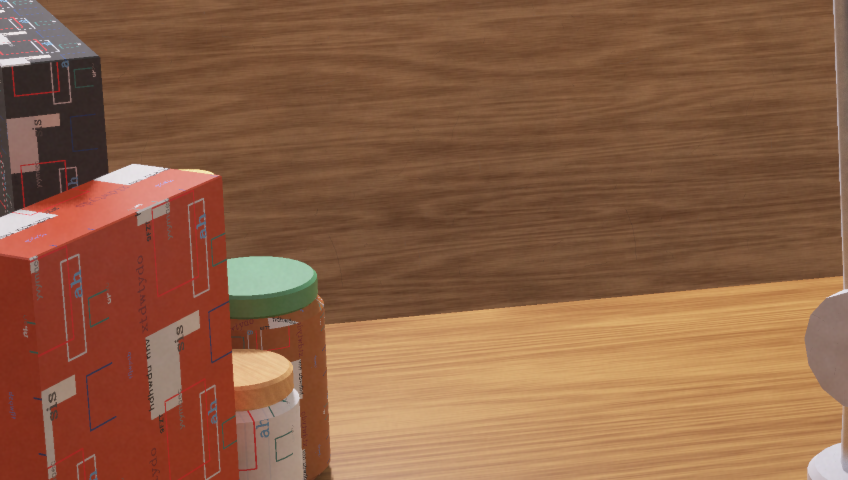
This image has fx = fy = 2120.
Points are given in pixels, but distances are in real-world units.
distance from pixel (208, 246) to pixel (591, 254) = 0.85 m
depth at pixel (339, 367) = 1.49 m
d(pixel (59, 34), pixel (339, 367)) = 0.39 m
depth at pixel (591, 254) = 1.92 m
